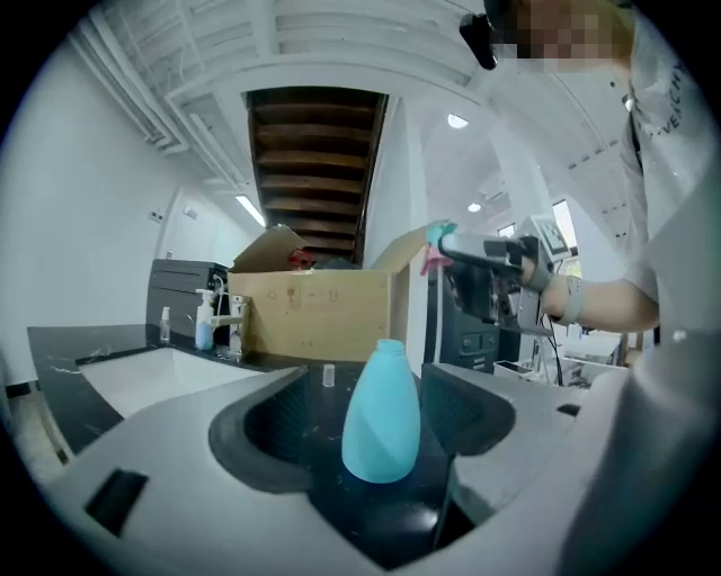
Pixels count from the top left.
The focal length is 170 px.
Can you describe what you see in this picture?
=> I see a light blue bottle without its top on a black counter between my gripper's jaws, with a sink, an open box, a wooden staircase and a person wearing a device on their arm in view.
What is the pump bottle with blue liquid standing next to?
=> It is standing next to the faucet by the sink.
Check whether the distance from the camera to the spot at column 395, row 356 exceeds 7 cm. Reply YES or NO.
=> YES.
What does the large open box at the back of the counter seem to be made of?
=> It seems to be made of brown cardboard.
